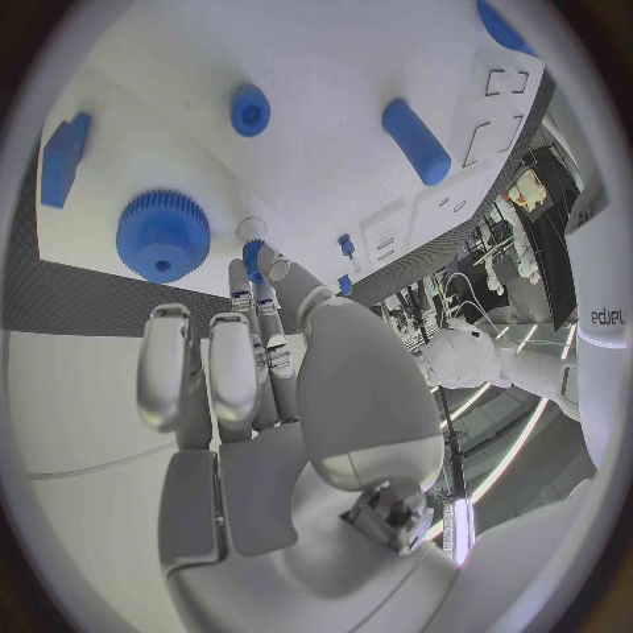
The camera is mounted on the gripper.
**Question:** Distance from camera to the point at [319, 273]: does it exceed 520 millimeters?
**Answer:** no

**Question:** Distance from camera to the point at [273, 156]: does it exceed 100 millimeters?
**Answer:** no

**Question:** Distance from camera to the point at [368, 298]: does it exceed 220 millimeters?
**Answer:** yes

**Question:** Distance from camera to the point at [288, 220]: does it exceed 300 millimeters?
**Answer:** no

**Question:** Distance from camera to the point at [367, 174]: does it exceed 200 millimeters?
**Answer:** no

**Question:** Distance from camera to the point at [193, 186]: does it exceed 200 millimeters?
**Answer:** no

